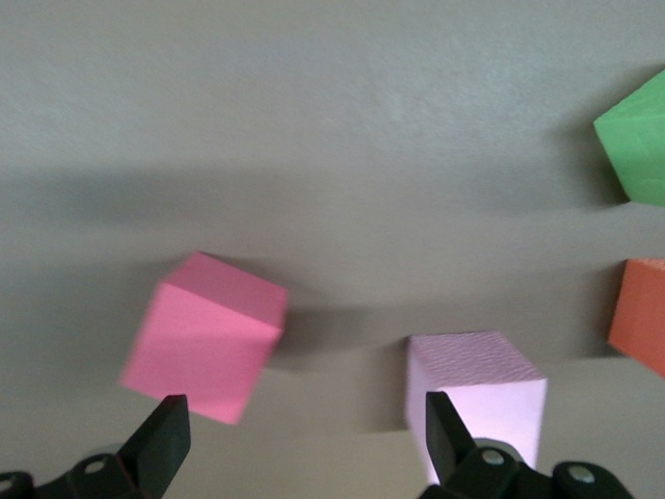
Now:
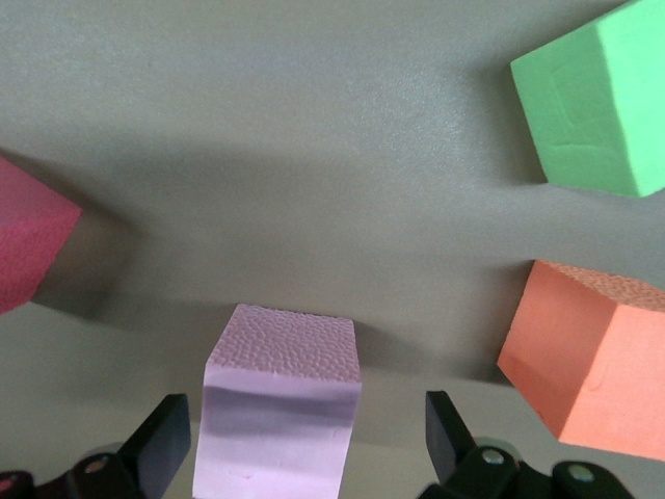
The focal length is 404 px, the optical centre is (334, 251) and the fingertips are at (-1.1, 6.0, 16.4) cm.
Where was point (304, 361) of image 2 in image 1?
[493, 371]
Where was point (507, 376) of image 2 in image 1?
[620, 351]
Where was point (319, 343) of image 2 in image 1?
[490, 355]
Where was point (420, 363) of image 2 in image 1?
[549, 353]
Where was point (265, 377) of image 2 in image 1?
[477, 389]
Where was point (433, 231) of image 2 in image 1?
[544, 253]
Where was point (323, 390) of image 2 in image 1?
[517, 390]
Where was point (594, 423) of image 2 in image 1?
out of view
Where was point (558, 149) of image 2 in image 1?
[643, 182]
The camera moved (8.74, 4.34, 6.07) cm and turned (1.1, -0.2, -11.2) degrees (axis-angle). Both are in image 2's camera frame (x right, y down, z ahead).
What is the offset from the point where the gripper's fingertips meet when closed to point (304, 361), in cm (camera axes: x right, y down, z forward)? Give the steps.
In image 1: (493, 371)
Lens distortion: small
Corrected for the turn = (493, 371) rotated by (-1.1, 0.2, 11.2) degrees = (468, 409)
Parallax in x = 468 − 304 = 164 px
Pixels from centre = 468 − 334 = 134 px
Depth = (focal length × move right − pixels from centre × move ahead) ÷ parallax = (404 × 8.74 − 134 × 6.07) ÷ 164 = (3530.96 − 813.38) ÷ 164 = 2717.58 ÷ 164 = 16.6 cm
Right of the camera = (x − centre x) × depth ÷ focal length = (304 − 334) × 16.6 ÷ 404 = -1.2 cm
Down from the camera = (y − centre y) × depth ÷ focal length = (361 − 251) × 16.6 ÷ 404 = 4.5 cm
From the fingertips = (right, down, depth) − fingertips = (-1.2, 4.5, 16.6) − (-1.1, 6.0, 16.4) = (-0.1, -1.5, 0.2) cm
Between the fingers? maybe
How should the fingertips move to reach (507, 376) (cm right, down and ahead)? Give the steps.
In image 1: (620, 351)
Lens distortion: small
Corrected for the turn = (620, 351) rotated by (-1.1, 0.2, 11.2) degrees = (598, 414)
Parallax in x = 598 − 507 = 91 px
Pixels from centre = 598 − 334 = 264 px
Depth = (focal length × move right − pixels from centre × move ahead) ÷ parallax = (404 × 8.74 − 264 × 6.07) ÷ 91 = (3530.96 − 1602.48) ÷ 91 = 1928.48 ÷ 91 = 21.2 cm
Right of the camera ≈ 9.2 cm
Down from the camera ≈ 6.7 cm
From the fingertips = (right, down, depth) − fingertips = (9.2, 6.7, 21.2) − (-1.1, 6.0, 16.4) = (10.3, 0.7, 4.8) cm
Between the fingers? no
